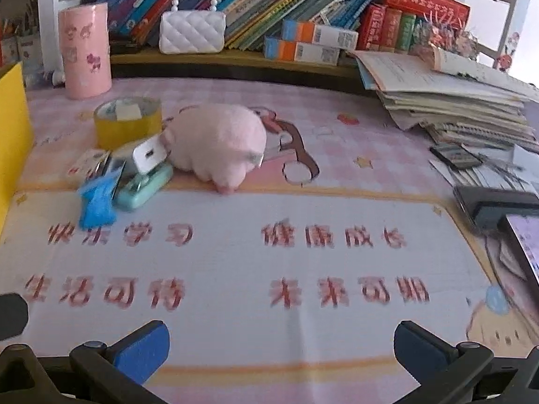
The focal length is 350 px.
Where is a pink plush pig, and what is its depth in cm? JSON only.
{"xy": [218, 145], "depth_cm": 30.4}
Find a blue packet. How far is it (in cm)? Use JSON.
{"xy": [98, 204], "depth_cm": 26.8}
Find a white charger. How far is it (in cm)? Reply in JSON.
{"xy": [150, 154], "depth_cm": 32.3}
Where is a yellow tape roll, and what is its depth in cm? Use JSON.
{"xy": [127, 122], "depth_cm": 35.8}
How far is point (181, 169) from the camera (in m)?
0.365
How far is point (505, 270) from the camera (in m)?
0.315
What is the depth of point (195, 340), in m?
0.223
